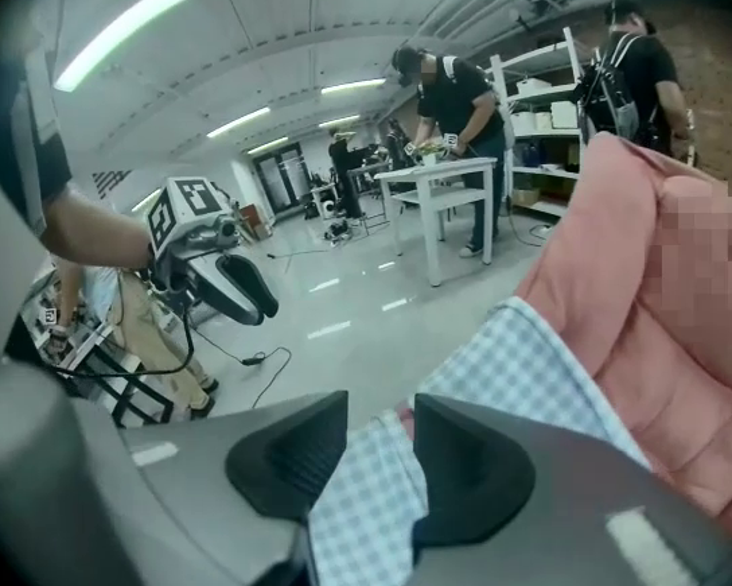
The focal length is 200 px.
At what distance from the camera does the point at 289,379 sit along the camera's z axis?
3.682 ft

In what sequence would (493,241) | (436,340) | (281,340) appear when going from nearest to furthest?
(436,340) < (281,340) < (493,241)

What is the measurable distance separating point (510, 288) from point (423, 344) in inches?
29.47

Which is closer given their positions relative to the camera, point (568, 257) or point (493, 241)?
point (568, 257)

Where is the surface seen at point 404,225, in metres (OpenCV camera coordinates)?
(0.526, -0.943, 2.724)

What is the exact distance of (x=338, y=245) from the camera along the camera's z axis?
108.91 inches

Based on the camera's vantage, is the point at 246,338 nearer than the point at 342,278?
Yes

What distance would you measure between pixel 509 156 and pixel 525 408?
3.01 meters

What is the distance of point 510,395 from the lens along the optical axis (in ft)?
0.57

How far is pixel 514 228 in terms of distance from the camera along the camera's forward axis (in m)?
1.87

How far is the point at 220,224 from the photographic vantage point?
0.21 m

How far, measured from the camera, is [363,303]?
152.5 centimetres

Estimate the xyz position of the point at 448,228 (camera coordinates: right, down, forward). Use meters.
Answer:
(0.998, -0.794, 2.290)

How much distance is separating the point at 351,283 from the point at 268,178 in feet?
19.81

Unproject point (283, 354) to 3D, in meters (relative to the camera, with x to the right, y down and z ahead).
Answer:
(-0.562, 0.414, 1.305)

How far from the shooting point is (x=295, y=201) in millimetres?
6102

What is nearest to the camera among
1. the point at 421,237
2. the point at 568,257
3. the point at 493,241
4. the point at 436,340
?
the point at 568,257

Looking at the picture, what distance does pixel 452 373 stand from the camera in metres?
0.22

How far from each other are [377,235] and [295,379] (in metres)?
2.12

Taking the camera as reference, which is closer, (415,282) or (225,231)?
(225,231)

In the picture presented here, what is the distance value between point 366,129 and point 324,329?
651.5cm

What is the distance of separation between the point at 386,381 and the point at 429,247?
34.93 inches

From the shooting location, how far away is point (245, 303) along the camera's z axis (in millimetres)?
198
